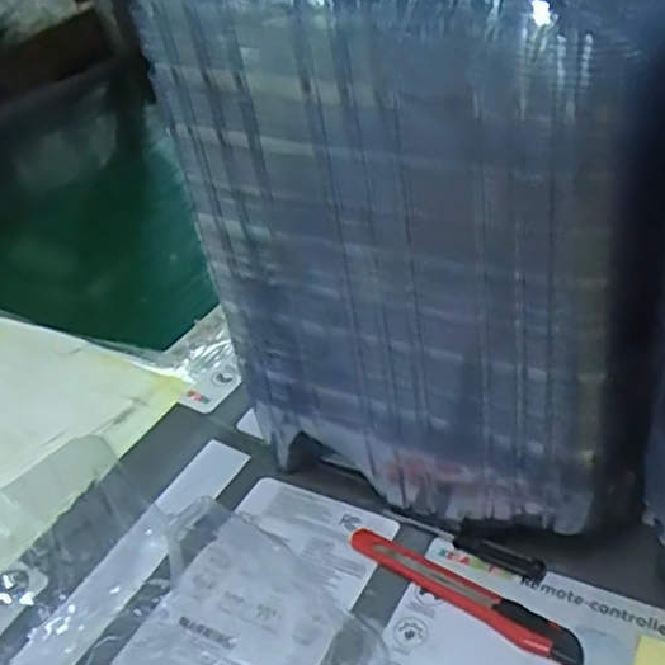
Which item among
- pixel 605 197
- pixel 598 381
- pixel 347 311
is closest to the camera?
pixel 605 197

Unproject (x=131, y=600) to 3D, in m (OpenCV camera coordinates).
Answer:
(-0.097, 0.131, 0.375)

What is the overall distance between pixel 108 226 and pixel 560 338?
2.701 feet

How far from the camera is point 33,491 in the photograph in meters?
0.373

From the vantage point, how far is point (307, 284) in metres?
0.330

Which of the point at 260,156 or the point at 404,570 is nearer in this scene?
the point at 260,156

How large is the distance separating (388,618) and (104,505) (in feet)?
0.558

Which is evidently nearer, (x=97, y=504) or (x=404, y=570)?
(x=404, y=570)

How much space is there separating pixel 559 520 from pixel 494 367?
0.300 ft

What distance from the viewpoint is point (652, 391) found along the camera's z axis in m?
0.288

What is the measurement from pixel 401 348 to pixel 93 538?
205 millimetres

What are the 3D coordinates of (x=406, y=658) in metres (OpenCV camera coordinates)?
(0.033, 0.146, 0.336)

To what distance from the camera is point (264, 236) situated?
32.3 centimetres

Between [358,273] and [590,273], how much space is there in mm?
93

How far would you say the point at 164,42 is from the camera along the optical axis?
28.7 centimetres

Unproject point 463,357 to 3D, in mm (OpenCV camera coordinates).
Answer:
(54, 10, 309)

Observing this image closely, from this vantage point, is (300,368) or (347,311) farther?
(300,368)

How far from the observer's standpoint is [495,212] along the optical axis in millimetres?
257

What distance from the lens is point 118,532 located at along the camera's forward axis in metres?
0.412

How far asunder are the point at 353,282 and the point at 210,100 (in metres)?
0.089

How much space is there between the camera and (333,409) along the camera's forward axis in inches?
14.80

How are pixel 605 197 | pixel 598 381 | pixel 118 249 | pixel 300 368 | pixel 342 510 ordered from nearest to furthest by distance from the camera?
1. pixel 605 197
2. pixel 598 381
3. pixel 300 368
4. pixel 342 510
5. pixel 118 249

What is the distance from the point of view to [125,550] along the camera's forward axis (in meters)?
0.405
